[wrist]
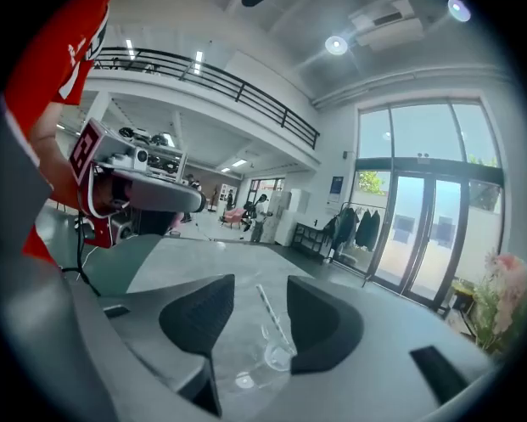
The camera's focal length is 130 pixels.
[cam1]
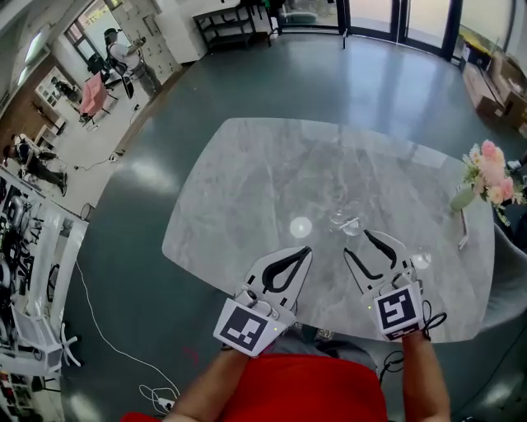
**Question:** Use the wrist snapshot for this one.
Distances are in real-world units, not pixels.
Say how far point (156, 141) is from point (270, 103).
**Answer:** 8.8 feet.

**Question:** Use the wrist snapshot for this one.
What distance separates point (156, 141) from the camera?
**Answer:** 5.5 feet.

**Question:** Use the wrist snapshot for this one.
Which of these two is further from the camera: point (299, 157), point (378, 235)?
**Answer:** Point (299, 157).

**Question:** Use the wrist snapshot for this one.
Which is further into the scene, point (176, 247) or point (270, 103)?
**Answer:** Point (270, 103).

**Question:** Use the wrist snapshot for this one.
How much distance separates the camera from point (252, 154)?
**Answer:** 13.9 feet.

